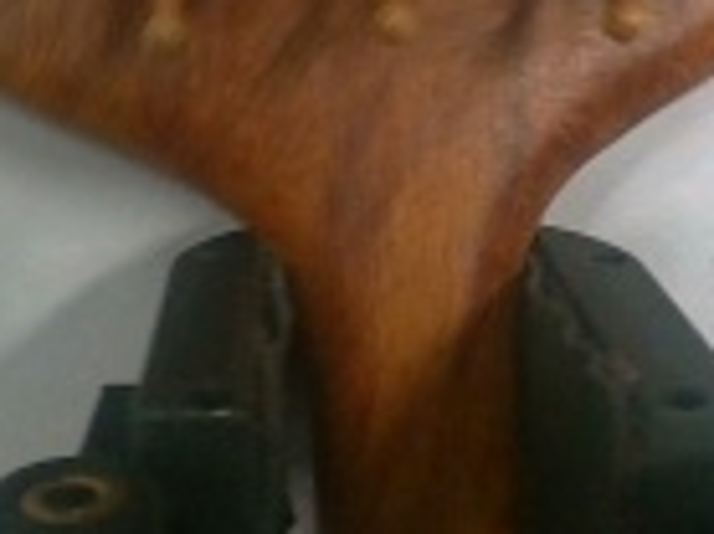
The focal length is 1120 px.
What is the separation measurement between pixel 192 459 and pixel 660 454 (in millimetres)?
29

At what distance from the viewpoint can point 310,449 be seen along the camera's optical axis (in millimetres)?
93

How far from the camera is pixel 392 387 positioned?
8.9 cm

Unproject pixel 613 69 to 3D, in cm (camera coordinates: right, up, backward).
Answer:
(2.0, 1.5, -8.8)

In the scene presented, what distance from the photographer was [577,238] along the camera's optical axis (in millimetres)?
97

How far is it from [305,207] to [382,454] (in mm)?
21

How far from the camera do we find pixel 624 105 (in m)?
0.089

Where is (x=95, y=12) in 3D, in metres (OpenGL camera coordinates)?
(-0.020, 0.020, -0.085)

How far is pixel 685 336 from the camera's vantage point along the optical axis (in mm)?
79

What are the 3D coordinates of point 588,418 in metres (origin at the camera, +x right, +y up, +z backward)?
(0.016, -0.010, -0.076)

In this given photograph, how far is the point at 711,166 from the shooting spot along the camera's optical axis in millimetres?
108

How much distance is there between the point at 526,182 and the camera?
8.9 centimetres

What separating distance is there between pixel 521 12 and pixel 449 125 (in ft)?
0.034

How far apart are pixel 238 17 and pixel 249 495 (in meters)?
0.037

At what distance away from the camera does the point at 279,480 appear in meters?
0.080

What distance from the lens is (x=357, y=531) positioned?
0.089 m

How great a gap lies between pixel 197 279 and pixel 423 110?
2.2 cm
